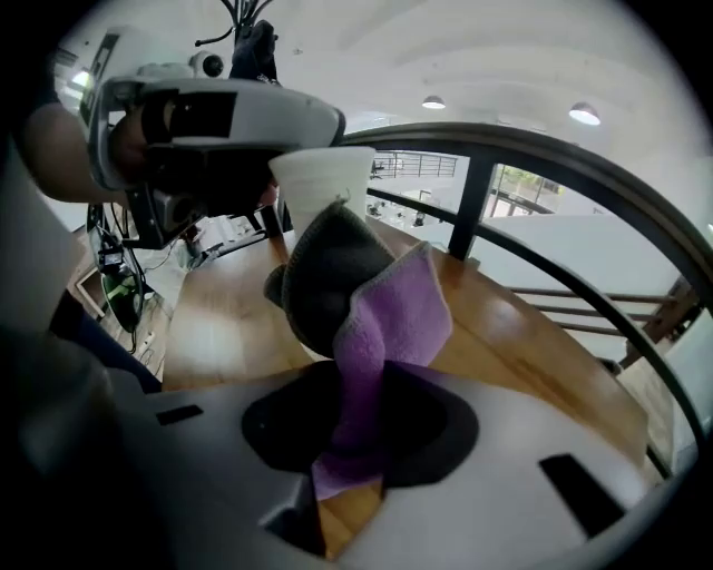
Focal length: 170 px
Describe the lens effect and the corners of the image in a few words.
Fisheye distortion with dark corners
From the camera, how far is the purple cloth near x=390, y=322? (in centimeters)
Roughly 9.6 centimeters
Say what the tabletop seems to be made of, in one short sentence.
The tabletop seems to be made of wood.
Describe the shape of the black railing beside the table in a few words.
Curved, arching bars
